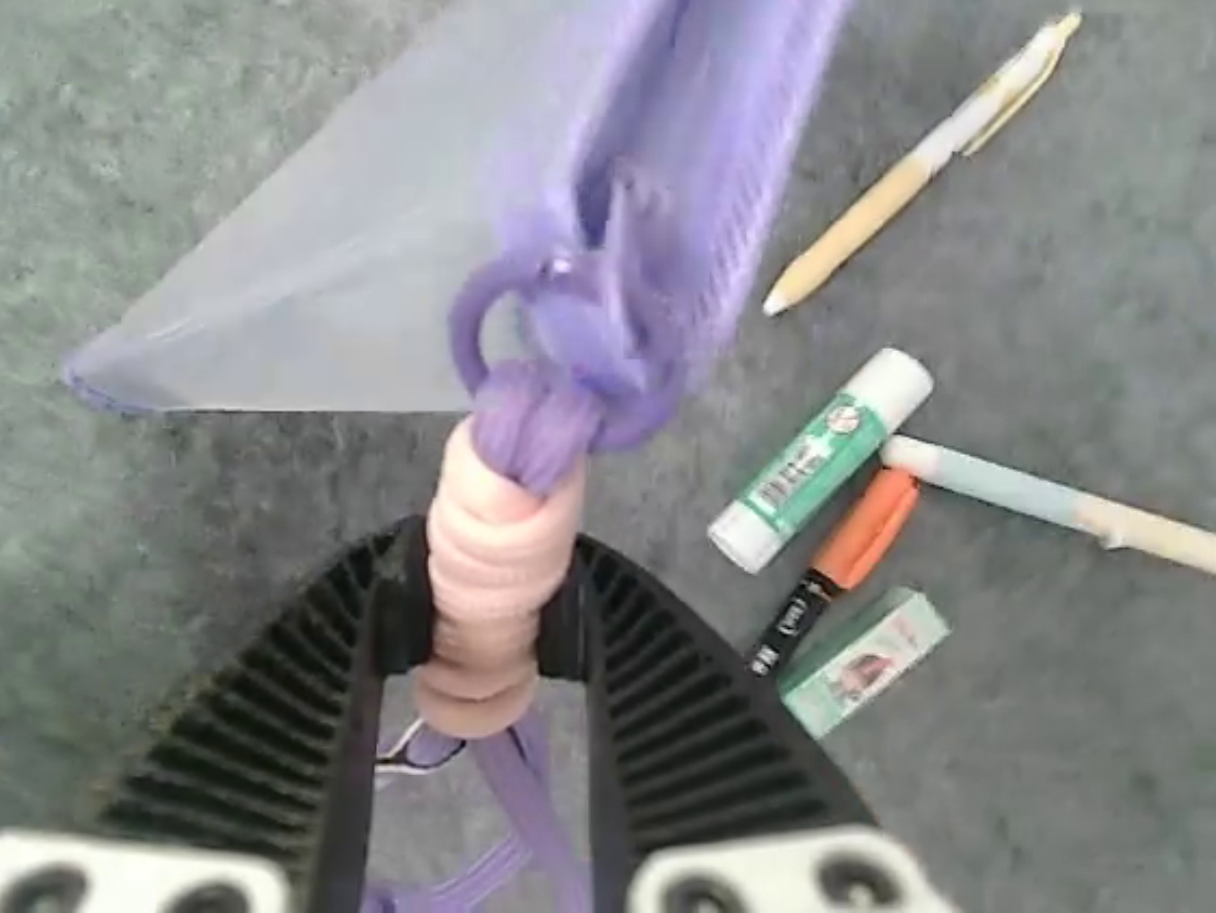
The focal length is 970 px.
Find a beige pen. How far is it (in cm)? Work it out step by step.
Pixel: (927, 159)
Endpoints: (766, 314), (1079, 24)
Apparent size = √((1079 − 766)² + (314 − 24)²) = 427 px
True size ≈ 14.8 cm
Distance from the camera = focal length × true size / apparent size = 970 × 14.8 / 427 = 33.6 cm
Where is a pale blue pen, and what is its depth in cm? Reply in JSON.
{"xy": [1056, 507], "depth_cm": 31.0}
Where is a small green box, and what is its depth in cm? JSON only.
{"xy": [866, 660], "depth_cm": 29.5}
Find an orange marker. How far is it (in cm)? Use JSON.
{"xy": [838, 567], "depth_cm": 30.0}
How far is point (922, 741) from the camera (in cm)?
30.7
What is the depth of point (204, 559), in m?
0.297
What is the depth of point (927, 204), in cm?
32.2
